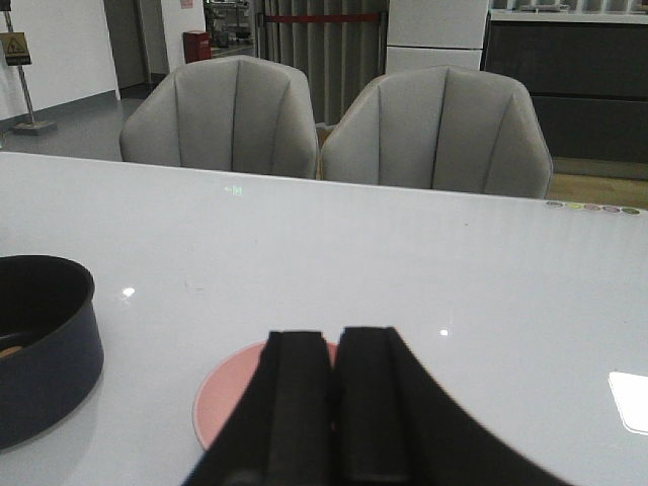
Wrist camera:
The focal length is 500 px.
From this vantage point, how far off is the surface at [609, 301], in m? 0.572 metres
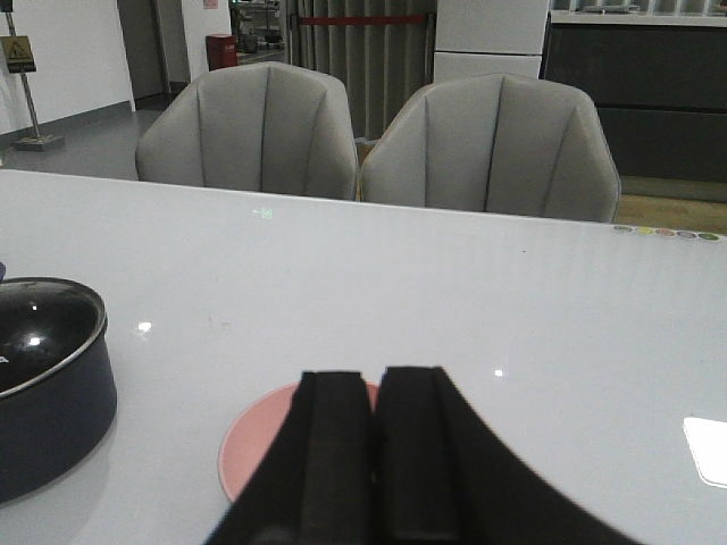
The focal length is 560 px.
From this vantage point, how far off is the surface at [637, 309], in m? 0.620 metres
